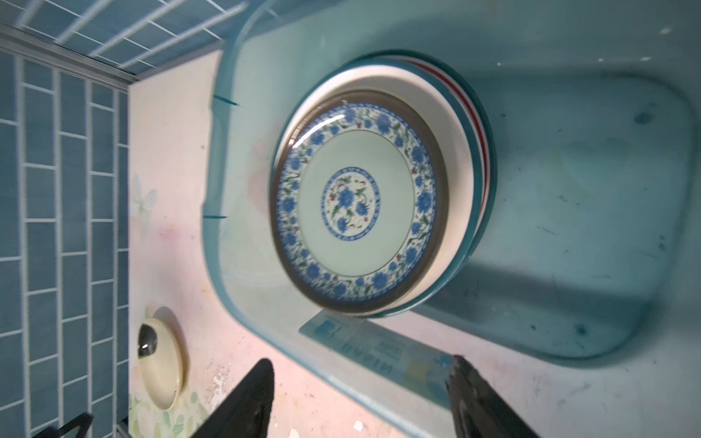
(1) How far ahead, along the approach direction, is the teal floral plate near <357, 200> from the gripper fingers (metres)? Return JSON.
Solution: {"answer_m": 0.121}
(2) How much does the wrist need to advance for the fingertips to be even with the bin near <569, 190> (metres)? Return JSON.
Solution: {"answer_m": 0.098}
(3) Where is the teal floral plate near <357, 200> left-right relative to the gripper fingers, and how far (metres)? Return JSON. Positive means right.
Solution: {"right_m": 0.002}
(4) Left/right offset of the bin near <569, 190> with respect to the end effector (metres)? Return JSON. Use signs: + is right.
Solution: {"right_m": 0.145}
